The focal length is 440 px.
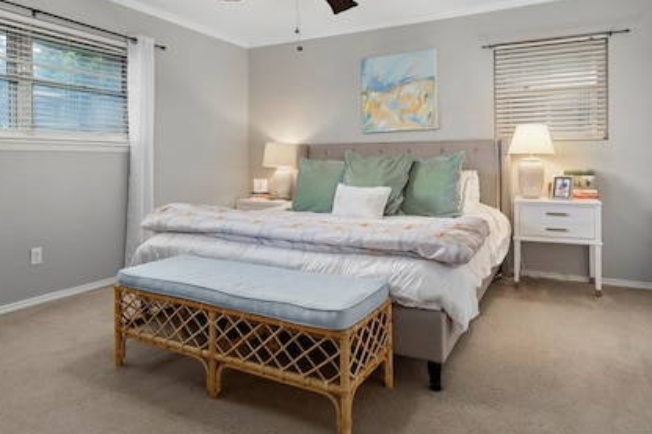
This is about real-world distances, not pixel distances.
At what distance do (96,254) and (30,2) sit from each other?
75.7 inches

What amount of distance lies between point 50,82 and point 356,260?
9.02 feet

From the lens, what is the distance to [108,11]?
3601 millimetres

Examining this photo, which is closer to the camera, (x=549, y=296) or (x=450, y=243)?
(x=450, y=243)

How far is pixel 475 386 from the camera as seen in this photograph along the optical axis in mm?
2022

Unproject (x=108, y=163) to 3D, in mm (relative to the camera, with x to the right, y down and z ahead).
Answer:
(-1787, -454, 3726)

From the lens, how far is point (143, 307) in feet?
7.55

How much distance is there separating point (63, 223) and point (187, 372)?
192cm

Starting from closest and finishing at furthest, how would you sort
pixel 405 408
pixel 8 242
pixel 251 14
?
1. pixel 405 408
2. pixel 8 242
3. pixel 251 14

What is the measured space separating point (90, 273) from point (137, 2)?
2.31 m

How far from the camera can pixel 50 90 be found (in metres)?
3.33

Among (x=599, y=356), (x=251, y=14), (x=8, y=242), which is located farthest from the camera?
(x=251, y=14)

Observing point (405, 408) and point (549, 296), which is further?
point (549, 296)

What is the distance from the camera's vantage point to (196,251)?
2.64 meters

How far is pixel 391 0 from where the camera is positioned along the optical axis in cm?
361

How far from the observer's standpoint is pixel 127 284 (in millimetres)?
2239

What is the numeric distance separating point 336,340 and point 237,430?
20.5 inches

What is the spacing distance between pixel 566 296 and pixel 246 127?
371 cm

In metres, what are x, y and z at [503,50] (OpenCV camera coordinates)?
(1.57, -1.47, 3.67)

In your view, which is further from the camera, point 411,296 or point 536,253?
point 536,253

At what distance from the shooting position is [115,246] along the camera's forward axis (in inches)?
151

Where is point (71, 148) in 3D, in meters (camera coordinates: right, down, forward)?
(-1.94, -0.54, 3.45)

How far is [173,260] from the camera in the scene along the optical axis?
8.01 ft
